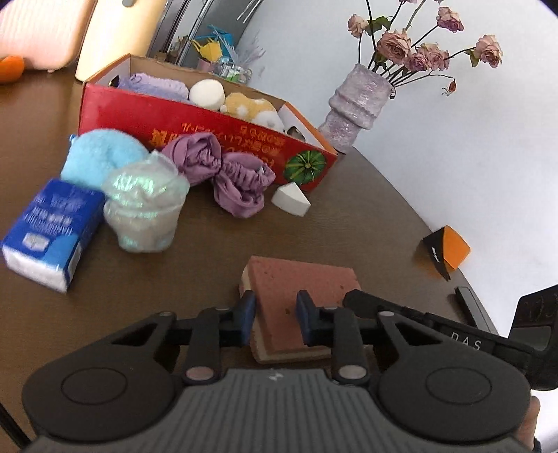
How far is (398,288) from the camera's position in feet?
1.023

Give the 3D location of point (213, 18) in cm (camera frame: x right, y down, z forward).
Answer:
(-69.2, -233.0, 203.9)

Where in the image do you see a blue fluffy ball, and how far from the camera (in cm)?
(101, 157), 16.8 cm

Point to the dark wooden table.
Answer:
(349, 223)

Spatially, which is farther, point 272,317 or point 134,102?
point 134,102

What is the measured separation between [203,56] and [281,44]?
111.1 cm

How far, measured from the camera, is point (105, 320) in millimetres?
124

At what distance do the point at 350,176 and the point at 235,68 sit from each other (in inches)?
64.10

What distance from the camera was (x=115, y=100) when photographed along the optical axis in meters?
0.195

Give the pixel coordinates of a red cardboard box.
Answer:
(195, 129)

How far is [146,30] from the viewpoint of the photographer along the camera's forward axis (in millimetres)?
310

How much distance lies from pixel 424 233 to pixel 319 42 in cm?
120.3

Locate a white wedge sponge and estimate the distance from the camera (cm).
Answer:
[291,200], 30.0 cm

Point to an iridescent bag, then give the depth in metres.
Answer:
(145, 206), 0.146 metres

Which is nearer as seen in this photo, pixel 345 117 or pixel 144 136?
pixel 144 136

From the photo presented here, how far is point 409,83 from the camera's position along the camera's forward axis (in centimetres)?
66.6

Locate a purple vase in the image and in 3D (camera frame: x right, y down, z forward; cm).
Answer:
[356,105], at (19.6, -32.0, 57.4)

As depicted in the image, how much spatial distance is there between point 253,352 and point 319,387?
0.113 meters

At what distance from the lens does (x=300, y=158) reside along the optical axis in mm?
321

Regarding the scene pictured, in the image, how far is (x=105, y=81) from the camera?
0.223 meters

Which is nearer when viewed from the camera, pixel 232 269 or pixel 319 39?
pixel 232 269

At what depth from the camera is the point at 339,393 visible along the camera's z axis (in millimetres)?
50

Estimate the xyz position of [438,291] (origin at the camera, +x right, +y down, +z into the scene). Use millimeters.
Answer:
(272, 97, 371)
